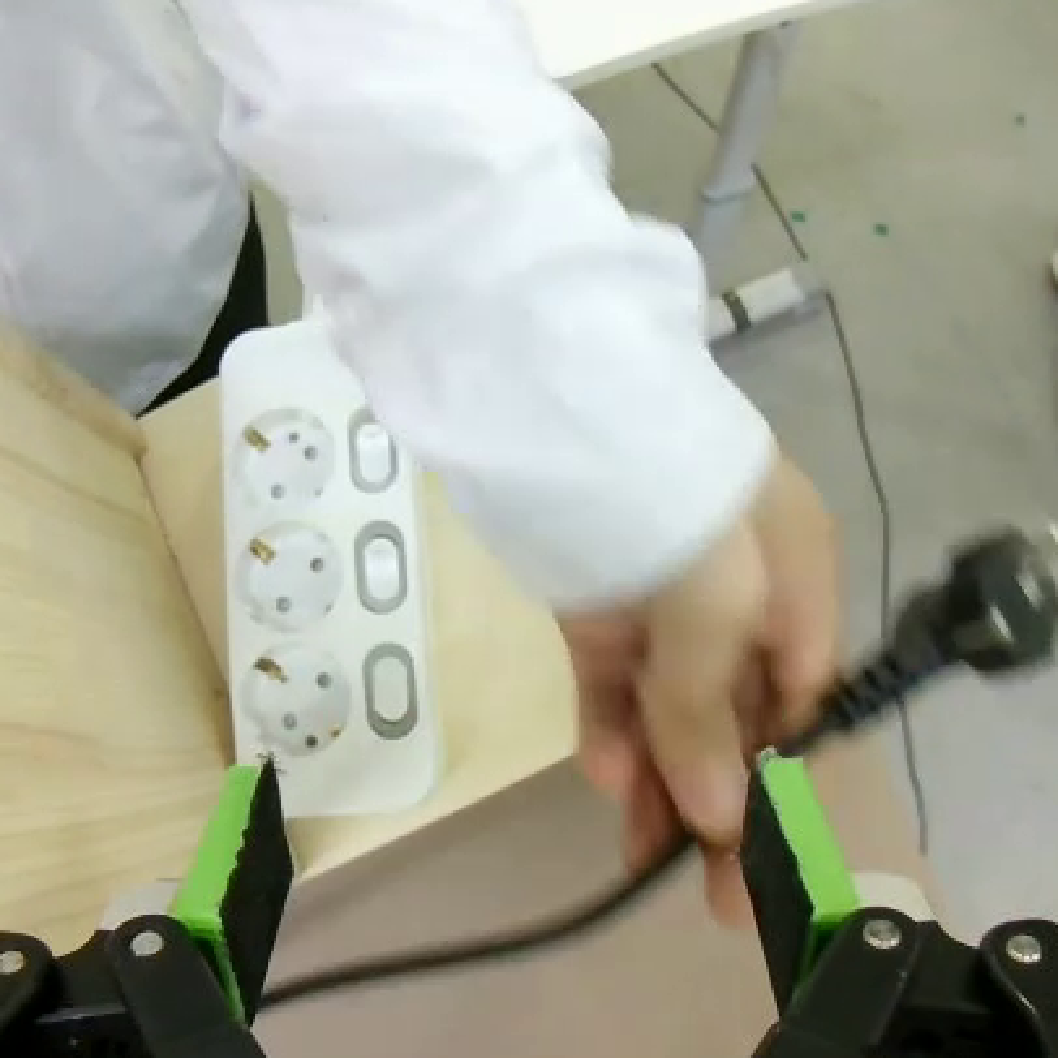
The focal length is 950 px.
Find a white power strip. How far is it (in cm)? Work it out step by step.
Location: (329, 676)
Endpoints: (301, 325), (342, 813)
Apparent size = √((342 - 301)² + (813 - 325)²) = 490 px
Physical size ≈ 17.2 cm
Depth = focal length × physical size / apparent size = 950 × 17.2 / 490 = 33.3 cm
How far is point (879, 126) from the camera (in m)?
1.444
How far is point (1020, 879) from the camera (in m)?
1.160
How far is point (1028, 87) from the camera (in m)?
1.458
